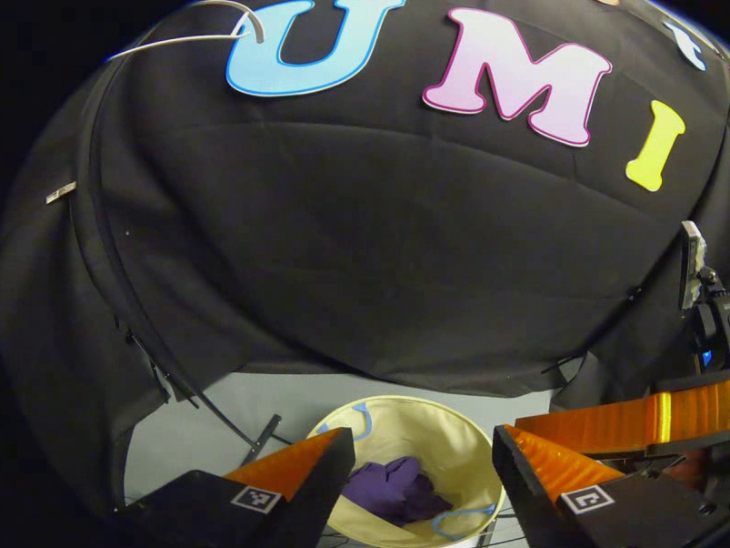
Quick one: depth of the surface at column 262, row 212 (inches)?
23.5in
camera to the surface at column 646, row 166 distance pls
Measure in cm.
35.9cm
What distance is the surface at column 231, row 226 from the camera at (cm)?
62.4cm
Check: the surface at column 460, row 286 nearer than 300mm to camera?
Nope
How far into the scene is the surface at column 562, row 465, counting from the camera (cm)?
7.7cm
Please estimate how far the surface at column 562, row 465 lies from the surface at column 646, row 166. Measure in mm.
691mm
